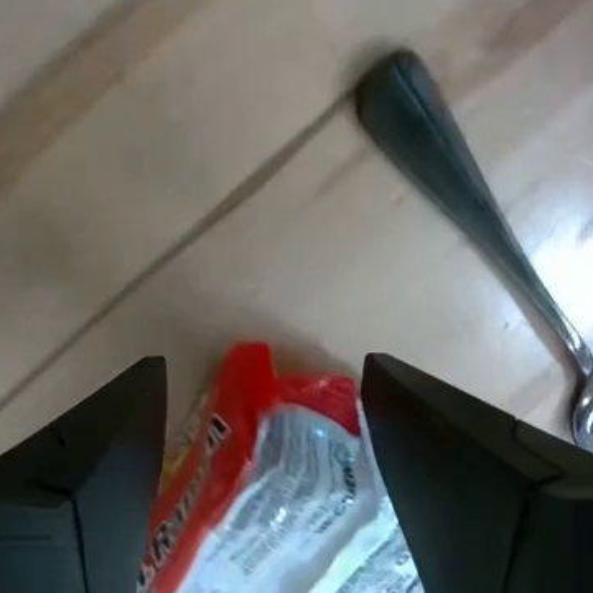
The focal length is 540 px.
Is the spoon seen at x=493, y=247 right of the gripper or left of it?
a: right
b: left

a

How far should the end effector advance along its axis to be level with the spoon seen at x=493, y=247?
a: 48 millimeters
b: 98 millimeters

a

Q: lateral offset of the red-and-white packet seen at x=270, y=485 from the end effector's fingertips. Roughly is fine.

left 1 millimeter

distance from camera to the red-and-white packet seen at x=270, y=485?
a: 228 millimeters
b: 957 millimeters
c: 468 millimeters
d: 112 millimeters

d

